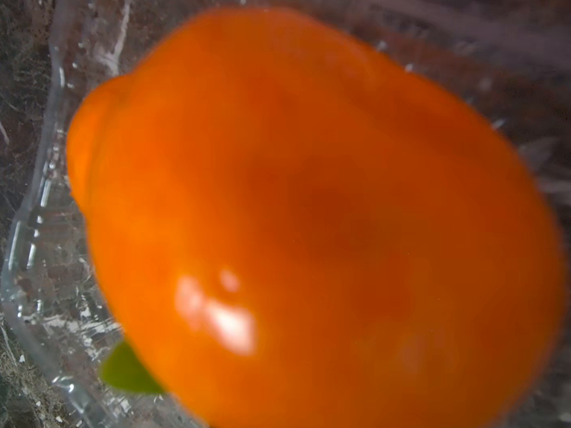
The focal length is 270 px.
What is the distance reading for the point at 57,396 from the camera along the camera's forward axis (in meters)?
0.173

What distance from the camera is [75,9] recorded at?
0.140 m

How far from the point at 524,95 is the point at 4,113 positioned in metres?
0.282

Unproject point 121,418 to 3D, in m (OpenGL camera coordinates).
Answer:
(-0.105, -0.122, -0.155)

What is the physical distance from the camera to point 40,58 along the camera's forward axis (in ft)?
0.496

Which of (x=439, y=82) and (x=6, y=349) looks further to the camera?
(x=6, y=349)

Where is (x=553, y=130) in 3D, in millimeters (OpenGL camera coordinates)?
(76, 23, -93)

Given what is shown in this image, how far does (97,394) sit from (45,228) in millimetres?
111

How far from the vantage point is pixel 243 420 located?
0.188 feet

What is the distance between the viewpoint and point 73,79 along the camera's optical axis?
0.145 metres

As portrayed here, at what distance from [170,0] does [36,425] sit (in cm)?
30.0

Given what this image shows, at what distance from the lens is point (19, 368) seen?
7.31 inches

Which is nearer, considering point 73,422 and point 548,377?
point 548,377

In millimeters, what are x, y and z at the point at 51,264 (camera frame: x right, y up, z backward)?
(-162, -32, -163)

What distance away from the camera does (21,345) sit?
7.17 inches

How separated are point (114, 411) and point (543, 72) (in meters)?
0.250

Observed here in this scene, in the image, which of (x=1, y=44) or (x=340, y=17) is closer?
(x=340, y=17)

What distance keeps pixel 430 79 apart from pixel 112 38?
0.151m

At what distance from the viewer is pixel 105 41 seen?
0.136 m

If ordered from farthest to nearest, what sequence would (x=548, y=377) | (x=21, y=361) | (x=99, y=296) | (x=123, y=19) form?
(x=21, y=361) > (x=99, y=296) > (x=123, y=19) > (x=548, y=377)

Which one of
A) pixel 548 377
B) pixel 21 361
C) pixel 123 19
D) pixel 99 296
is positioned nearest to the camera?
pixel 548 377

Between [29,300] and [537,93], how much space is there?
0.291m

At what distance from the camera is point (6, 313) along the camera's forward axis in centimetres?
18.5
